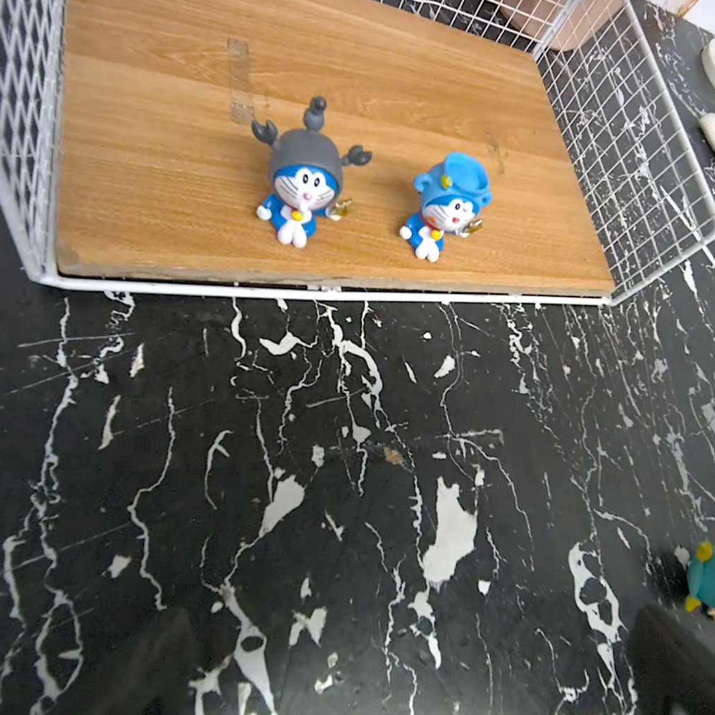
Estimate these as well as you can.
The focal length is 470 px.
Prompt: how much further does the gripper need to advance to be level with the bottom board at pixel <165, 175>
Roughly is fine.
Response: ~14 centimeters

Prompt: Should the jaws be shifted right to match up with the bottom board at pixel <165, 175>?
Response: no

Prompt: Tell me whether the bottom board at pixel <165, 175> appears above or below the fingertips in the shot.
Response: above

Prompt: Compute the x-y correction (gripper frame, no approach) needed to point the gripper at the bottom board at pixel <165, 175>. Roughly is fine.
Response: 10 centimeters left, 7 centimeters up

